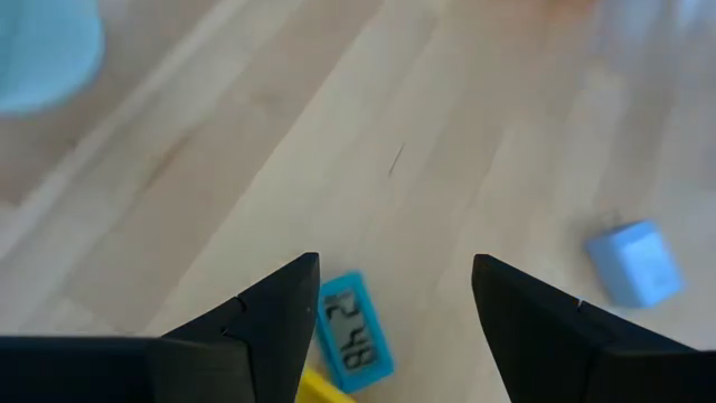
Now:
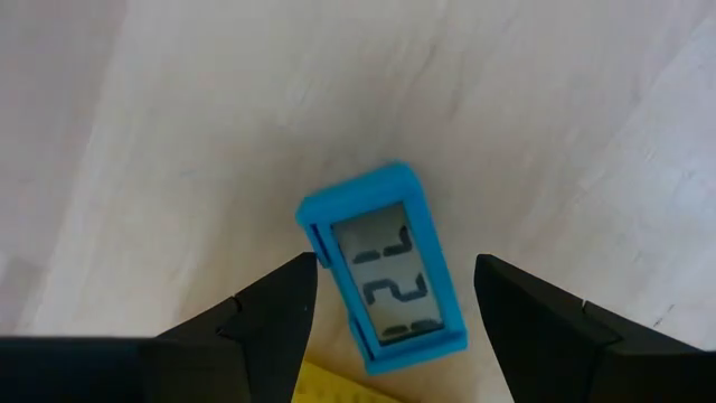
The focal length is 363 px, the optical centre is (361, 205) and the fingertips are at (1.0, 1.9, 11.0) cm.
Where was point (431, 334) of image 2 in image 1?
[372, 363]
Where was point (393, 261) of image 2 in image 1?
[349, 321]
